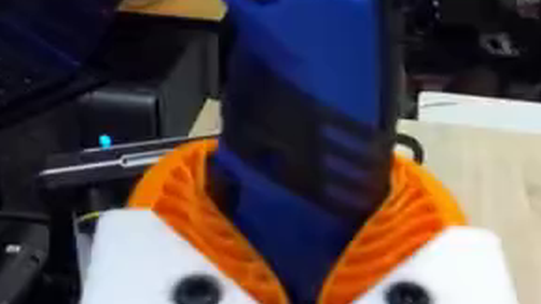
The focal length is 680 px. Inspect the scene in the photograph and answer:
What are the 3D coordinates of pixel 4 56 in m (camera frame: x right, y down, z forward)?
(-0.371, -0.134, 0.956)

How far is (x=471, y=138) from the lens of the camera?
0.851 metres

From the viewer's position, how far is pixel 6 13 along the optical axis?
3.429 ft

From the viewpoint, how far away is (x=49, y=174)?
26.8cm

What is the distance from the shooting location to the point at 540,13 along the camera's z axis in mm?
2658

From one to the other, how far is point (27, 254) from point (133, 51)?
3.957ft

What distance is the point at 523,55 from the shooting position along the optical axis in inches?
102.86

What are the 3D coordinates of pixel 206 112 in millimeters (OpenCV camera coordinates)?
(-83, -52, 888)

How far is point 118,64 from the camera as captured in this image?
4.937 ft

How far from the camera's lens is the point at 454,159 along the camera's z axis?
81.5 cm

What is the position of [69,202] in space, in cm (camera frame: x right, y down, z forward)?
(-8.0, 2.0, 27.6)

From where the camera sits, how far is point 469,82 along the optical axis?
261.9 cm

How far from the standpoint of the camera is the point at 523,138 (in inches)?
33.65

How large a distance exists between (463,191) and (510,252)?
10.0 centimetres
